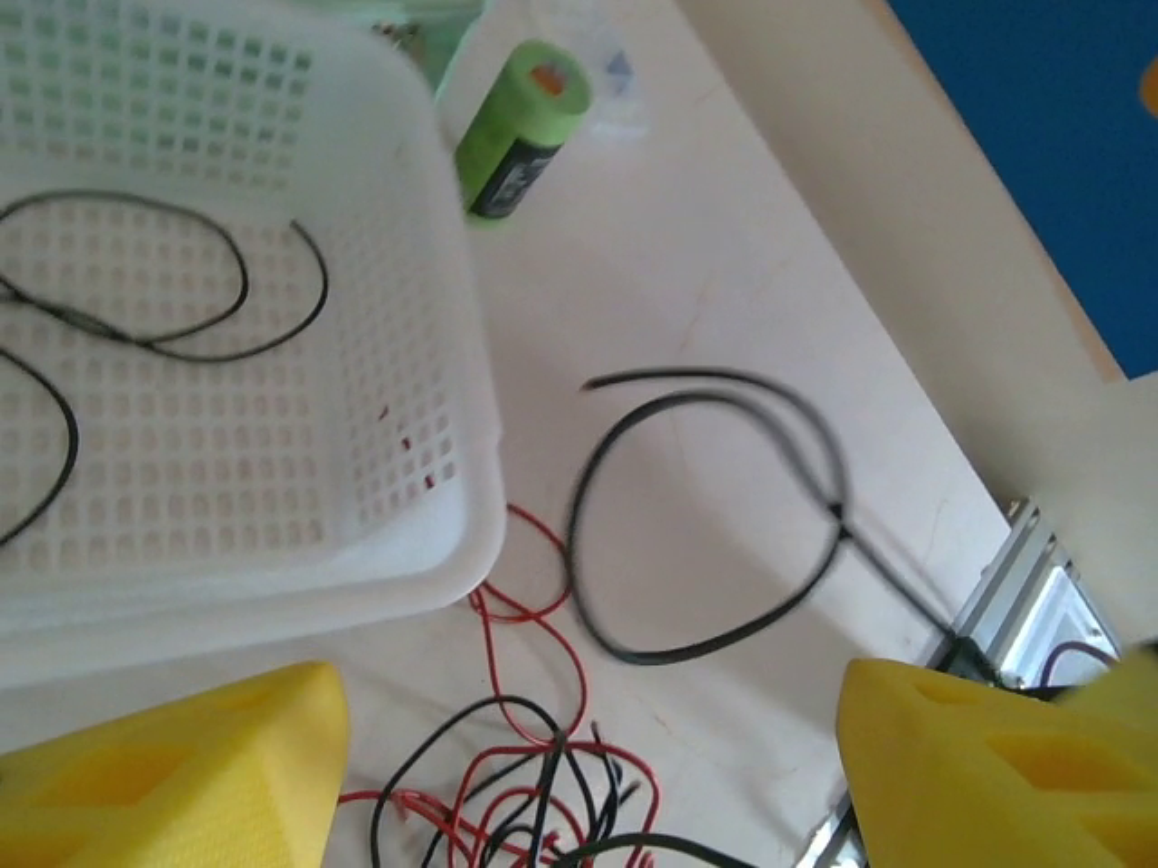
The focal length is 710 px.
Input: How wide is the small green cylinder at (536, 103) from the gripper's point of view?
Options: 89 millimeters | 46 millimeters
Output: 46 millimeters
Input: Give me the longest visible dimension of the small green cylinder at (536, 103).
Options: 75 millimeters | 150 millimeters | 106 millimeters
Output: 106 millimeters
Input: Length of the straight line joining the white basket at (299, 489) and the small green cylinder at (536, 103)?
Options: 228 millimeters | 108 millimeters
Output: 228 millimeters
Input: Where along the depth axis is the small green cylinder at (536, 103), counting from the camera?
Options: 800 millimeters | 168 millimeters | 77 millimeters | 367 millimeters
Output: 367 millimeters
